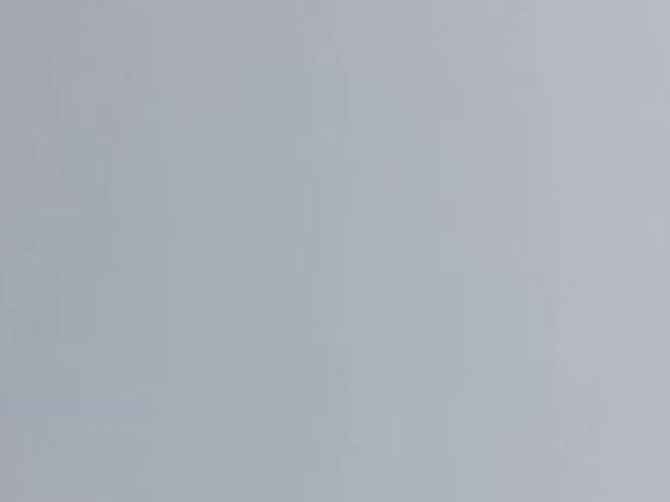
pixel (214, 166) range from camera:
0.525m.
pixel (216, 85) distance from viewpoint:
0.519m.
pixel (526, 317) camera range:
0.544m.
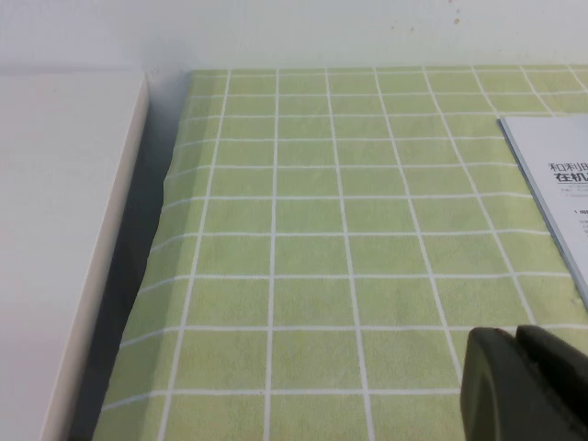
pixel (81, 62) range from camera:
0.595m.
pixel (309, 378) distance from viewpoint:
0.300m.
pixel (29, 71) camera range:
0.603m.
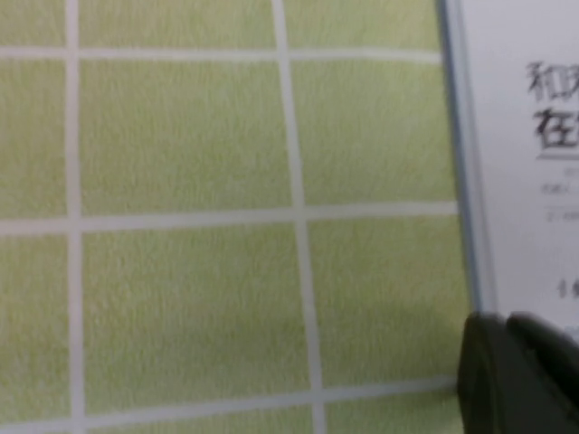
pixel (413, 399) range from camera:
0.131m.
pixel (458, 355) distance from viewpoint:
0.134m.
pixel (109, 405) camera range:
0.120m.
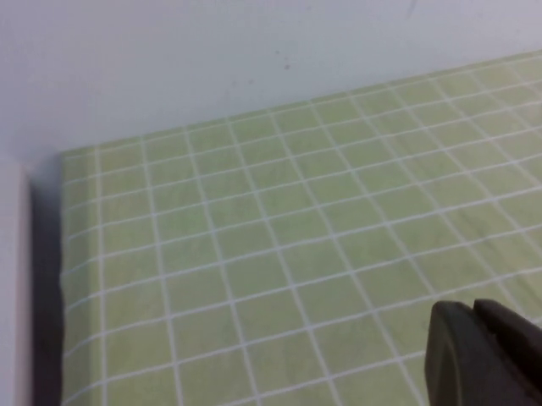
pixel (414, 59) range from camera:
0.612m.
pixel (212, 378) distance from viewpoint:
0.364m.
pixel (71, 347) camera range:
0.405m.
